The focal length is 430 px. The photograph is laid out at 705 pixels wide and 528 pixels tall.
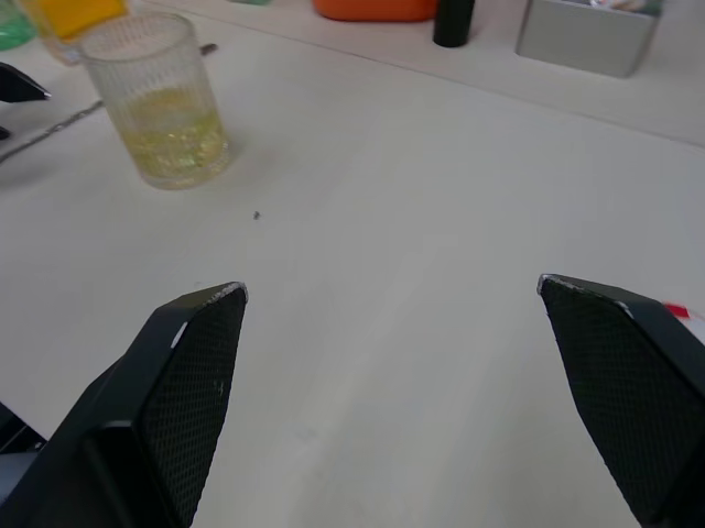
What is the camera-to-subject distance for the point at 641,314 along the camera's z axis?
71 mm

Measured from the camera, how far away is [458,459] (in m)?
0.17

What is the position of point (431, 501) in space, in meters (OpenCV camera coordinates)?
(0.032, 0.096, 0.171)

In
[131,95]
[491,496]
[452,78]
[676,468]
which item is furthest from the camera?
[452,78]

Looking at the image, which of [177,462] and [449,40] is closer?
[177,462]

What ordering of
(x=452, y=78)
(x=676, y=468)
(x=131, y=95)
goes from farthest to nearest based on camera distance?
(x=452, y=78)
(x=131, y=95)
(x=676, y=468)

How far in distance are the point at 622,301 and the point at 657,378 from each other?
15 millimetres

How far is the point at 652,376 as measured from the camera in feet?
0.21

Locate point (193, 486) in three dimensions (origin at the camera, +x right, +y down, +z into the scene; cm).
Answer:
(-2.6, 3.7, 7.0)

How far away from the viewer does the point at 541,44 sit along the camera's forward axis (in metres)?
0.41

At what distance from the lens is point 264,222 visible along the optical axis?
28.5 centimetres

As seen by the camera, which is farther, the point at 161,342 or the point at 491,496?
the point at 491,496

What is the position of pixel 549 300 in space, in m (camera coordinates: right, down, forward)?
(0.046, 0.009, 0.101)

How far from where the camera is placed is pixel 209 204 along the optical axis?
0.30 meters

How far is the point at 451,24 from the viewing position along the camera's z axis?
423 mm

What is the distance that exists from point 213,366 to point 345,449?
0.427ft

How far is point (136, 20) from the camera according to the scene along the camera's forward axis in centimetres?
28.0

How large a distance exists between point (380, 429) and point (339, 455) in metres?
0.02

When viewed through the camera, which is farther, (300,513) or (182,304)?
(300,513)

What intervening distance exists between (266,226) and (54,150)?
20.3 centimetres

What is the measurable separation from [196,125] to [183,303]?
0.24m

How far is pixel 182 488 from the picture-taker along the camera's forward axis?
0.216ft
